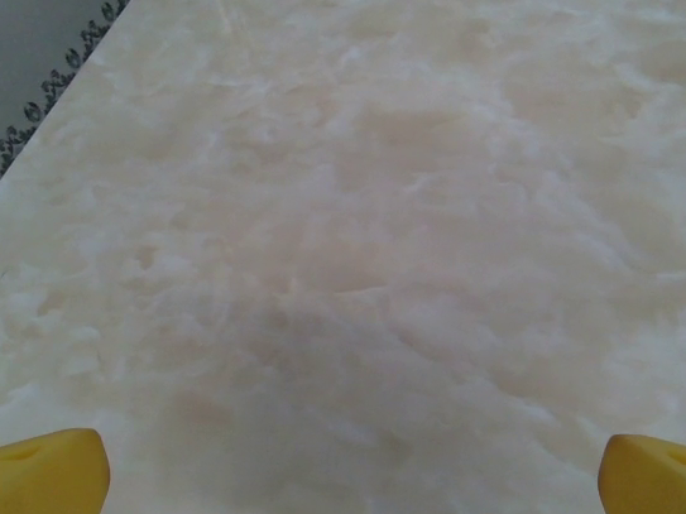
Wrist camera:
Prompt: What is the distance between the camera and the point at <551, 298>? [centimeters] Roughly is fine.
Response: about 21 cm

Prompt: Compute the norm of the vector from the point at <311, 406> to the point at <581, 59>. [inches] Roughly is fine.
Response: about 9 in

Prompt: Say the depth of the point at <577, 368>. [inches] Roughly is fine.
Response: about 7 in

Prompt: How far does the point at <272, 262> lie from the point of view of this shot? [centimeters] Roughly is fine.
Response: about 23 cm

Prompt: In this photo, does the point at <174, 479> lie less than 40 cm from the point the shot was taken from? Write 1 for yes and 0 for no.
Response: 1

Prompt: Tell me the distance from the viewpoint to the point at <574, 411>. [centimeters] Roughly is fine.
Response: about 18 cm

